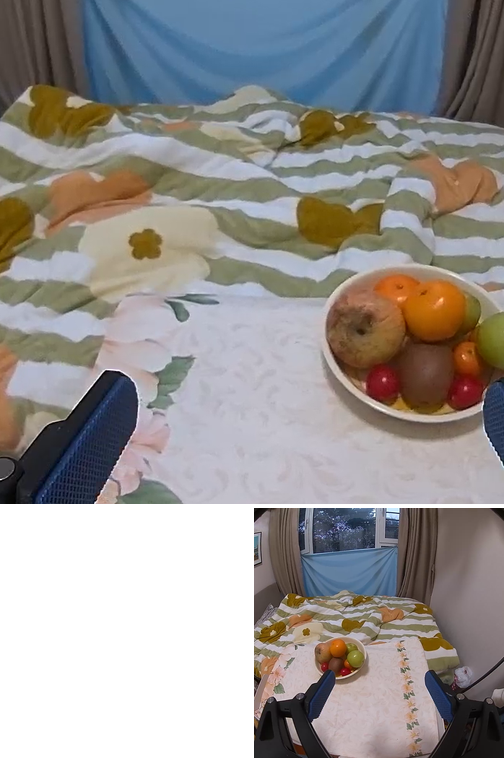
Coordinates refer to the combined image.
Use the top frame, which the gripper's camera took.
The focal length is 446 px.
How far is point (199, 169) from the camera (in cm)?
98.9
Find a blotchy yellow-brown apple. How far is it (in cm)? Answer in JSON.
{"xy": [365, 330], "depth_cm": 38.6}
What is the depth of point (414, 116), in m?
1.37
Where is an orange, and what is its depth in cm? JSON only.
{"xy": [433, 310], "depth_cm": 37.7}
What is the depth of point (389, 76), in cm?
153.0
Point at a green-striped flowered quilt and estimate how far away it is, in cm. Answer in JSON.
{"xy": [208, 217], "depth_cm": 84.7}
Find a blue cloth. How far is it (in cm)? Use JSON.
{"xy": [265, 22], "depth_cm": 139.0}
